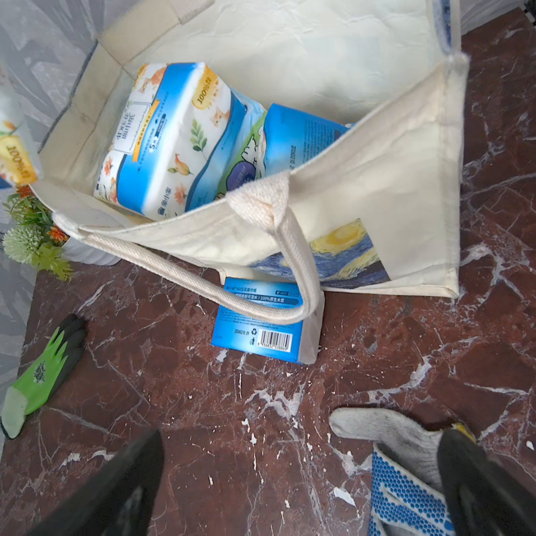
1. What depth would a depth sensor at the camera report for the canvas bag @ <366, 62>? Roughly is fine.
About 297 millimetres
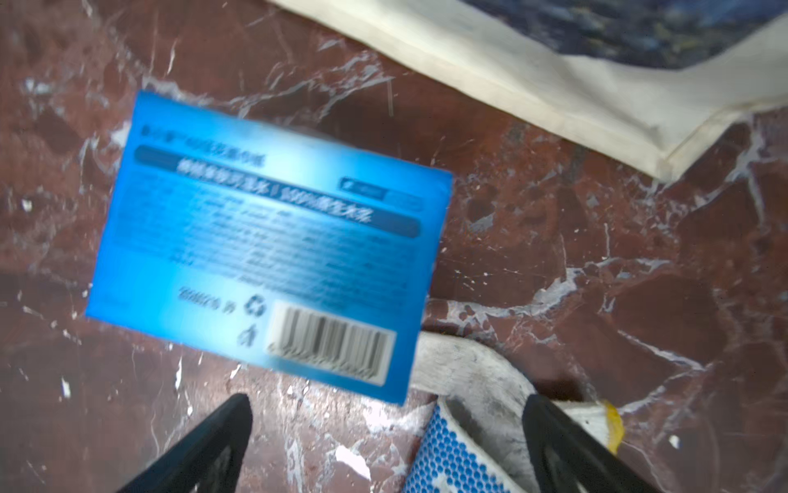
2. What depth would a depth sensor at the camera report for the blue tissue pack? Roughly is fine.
About 107 millimetres
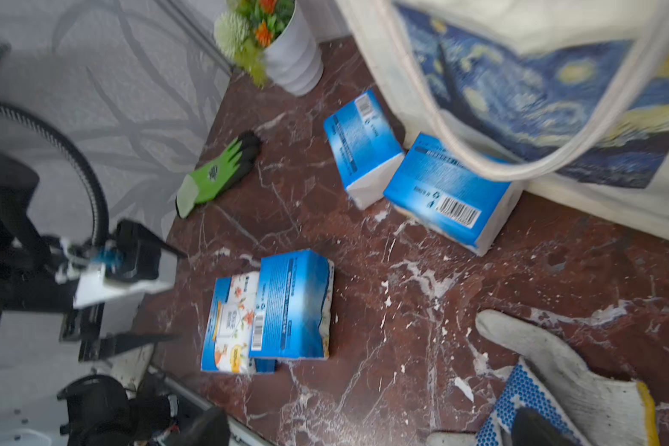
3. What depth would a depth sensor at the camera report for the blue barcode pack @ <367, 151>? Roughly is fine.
About 392 millimetres
